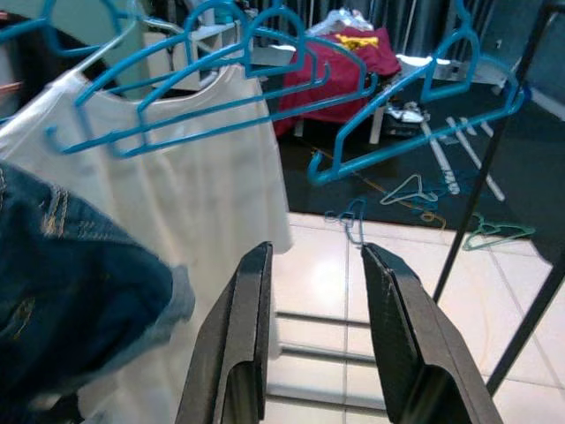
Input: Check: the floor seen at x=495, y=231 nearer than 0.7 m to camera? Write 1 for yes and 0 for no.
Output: 0
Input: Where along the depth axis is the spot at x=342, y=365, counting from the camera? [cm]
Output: It's roughly 89.3 cm from the lens.
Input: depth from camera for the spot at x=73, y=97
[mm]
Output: About 284 mm.
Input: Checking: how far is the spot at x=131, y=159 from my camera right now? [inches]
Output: The spot at x=131, y=159 sits about 14.3 in away.
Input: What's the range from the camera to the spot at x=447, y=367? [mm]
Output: I'd estimate 66 mm.
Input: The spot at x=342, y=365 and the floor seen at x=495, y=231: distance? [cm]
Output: It's about 74.6 cm.
